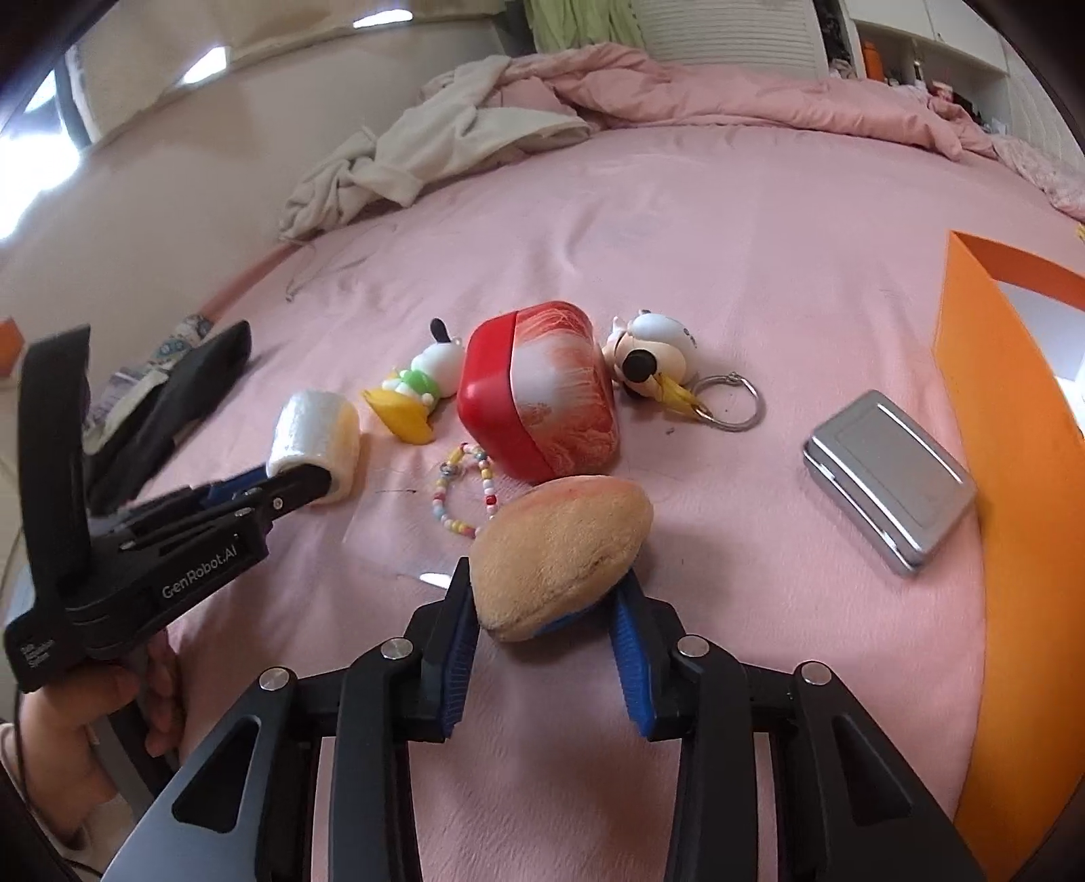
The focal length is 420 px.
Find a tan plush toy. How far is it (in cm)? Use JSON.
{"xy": [559, 546], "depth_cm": 9.6}
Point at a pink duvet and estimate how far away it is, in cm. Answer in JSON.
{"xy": [797, 249], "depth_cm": 21.1}
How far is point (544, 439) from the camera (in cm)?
13.2
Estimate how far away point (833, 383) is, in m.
0.139
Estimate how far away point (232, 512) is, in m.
0.127
